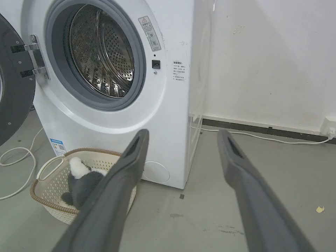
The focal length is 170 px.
Input: What's the distance between the surface at <106, 182> and the cream basket near <42, 182>, in cm? No need to be exact. Write numbers in words.
Output: sixty-four centimetres
Input: farther from camera: the surface at <106, 182> than the surface at <62, 137>?
Output: no
Input: Relative to the surface at <3, 14>, how far back does the surface at <297, 201> sit, in cm? No need to be exact. Write numbers in words.
Output: ten centimetres
Input: Compute the depth of the cream basket near <42, 182> in camera coordinates. Use cm. No need to be exact. Write numbers in words.
Output: fifty-seven centimetres
Input: distance camera the white washing machine near <102, 126>
Use cm. No need to be exact. Write numbers in words.
Output: sixty-four centimetres
Input: distance camera the surface at <43, 123>
Use cm. No need to be exact. Write numbers in words.
Output: seventy-two centimetres
Input: What's the depth of the surface at <215, 10> in this frame, in cm? No need to be exact. Write numbers in words.
Output: seventy-eight centimetres
Input: how far away is the white washing machine near <102, 126> from the surface at <62, 137>
Use cm. No need to be exact. Write numbers in words.
Output: twenty-two centimetres
